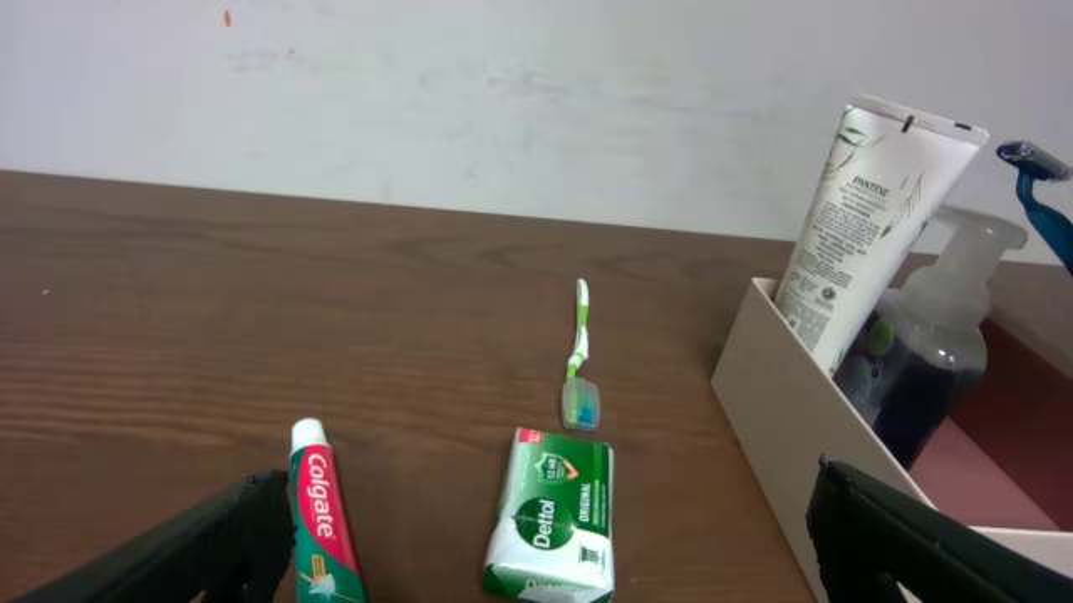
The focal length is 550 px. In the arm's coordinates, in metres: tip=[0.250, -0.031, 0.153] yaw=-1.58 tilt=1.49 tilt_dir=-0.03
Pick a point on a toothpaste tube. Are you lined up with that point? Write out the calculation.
Toothpaste tube: at (326, 555)
Where the gripper would land if lowered straight down: below the picture
Error right in the picture ≈ -0.069 m
Error up in the picture ≈ 0.080 m
Picture right, in the arm's axes = (cos(yaw), sin(yaw)) = (cos(-1.58), sin(-1.58)) = (-0.009, -1.000)
Picture up, in the arm's axes = (-sin(yaw), cos(yaw)) = (1.000, -0.009)
Move = error right × picture right + error up × picture up = -0.069 × (-0.009, -1.000) + 0.080 × (1.000, -0.009) = (0.081, 0.068) m
Goal = tip + move = (0.250, -0.031) + (0.081, 0.068) = (0.331, 0.037) m
Length of the move = √(0.081² + 0.068²) = 0.106 m
Lined up (within 0.02 m)? 0.106 ≥ 0.02, so no
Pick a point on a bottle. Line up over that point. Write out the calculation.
Bottle: at (914, 362)
Where the gripper would land if lowered straight down: below the picture
Error right in the picture ≈ 0.221 m
Error up in the picture ≈ 0.174 m
Picture right, in the arm's axes = (cos(yaw), sin(yaw)) = (cos(-1.58), sin(-1.58)) = (-0.009, -1.000)
Picture up, in the arm's axes = (-sin(yaw), cos(yaw)) = (1.000, -0.009)
Move = error right × picture right + error up × picture up = 0.221 × (-0.009, -1.000) + 0.174 × (1.000, -0.009) = (0.172, -0.223) m
Goal = tip + move = (0.250, -0.031) + (0.172, -0.223) = (0.422, -0.254) m
Length of the move = √(0.172² + (-0.223)²) = 0.282 m
Lined up before the move (within 0.02 m)? 0.282 ≥ 0.02, so no
